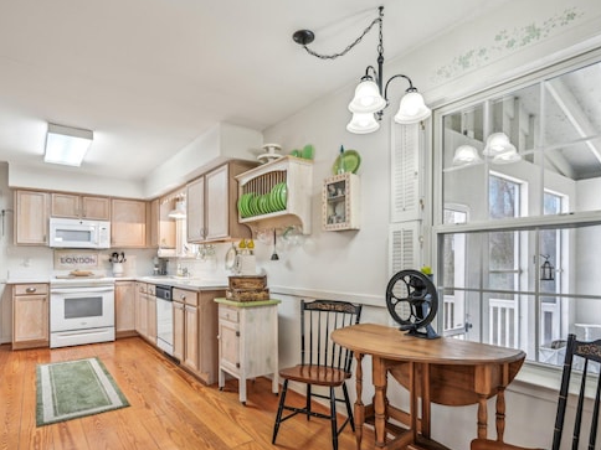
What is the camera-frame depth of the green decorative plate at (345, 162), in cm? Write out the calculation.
Edges: (333, 162), (361, 162)
Real size parallel to the image plane: about 21.0 cm
Size in the image = 361 - 333 = 28 px
Focal length: about 360 px
Depth = focal length * real size / size in the image = 360 * 21.0 / 28 = 270.0 cm
